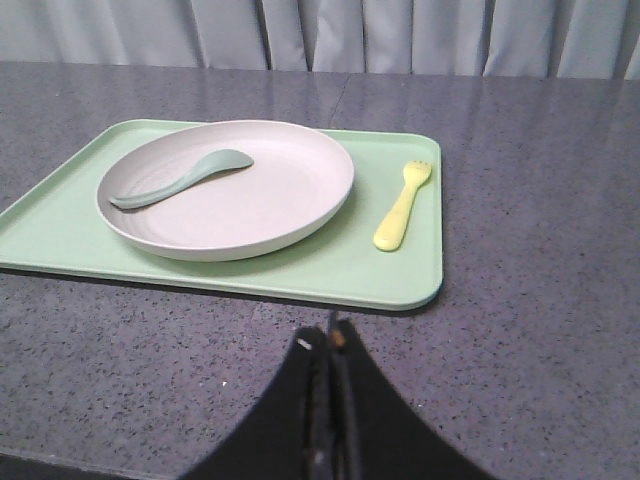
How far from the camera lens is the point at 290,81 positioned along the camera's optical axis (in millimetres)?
728

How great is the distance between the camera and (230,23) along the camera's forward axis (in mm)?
747

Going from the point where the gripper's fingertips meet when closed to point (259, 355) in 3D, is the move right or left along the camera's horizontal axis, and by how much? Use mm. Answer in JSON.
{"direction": "left", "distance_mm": 39}

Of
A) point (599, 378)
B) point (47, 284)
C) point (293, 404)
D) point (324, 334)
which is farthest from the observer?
point (47, 284)

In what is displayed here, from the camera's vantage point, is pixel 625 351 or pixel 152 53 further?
pixel 152 53

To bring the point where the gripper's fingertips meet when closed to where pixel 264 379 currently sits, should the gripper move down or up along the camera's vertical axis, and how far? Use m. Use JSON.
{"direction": "down", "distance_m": 0.059}

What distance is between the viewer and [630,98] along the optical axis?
632 millimetres

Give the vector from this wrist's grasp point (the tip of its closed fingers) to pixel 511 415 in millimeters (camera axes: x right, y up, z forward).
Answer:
(105, -71, 158)

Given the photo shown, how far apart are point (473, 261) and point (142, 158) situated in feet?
1.060

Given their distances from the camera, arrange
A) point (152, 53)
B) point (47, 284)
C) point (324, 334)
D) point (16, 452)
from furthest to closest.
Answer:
1. point (152, 53)
2. point (47, 284)
3. point (16, 452)
4. point (324, 334)

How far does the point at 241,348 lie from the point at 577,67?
2.098 feet

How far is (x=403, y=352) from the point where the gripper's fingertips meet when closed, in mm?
207

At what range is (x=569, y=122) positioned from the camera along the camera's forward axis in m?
0.580

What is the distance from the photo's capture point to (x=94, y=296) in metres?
0.363

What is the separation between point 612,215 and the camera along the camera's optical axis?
42.5cm

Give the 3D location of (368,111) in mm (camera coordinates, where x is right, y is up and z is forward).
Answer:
(66, 149, 630)

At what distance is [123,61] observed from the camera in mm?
824

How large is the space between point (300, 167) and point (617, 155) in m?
0.327

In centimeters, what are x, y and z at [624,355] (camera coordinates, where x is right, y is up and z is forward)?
(18.9, -7.8, 30.5)

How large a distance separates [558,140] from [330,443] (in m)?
0.539

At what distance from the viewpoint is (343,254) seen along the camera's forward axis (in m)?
0.390

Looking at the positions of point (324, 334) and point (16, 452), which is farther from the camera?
point (16, 452)

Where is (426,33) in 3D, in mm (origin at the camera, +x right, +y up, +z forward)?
(157, 279, 710)

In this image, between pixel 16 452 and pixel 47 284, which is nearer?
pixel 16 452

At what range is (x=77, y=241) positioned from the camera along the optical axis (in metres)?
0.415

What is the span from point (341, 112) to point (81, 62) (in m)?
0.494

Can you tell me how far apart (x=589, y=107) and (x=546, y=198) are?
0.786 ft
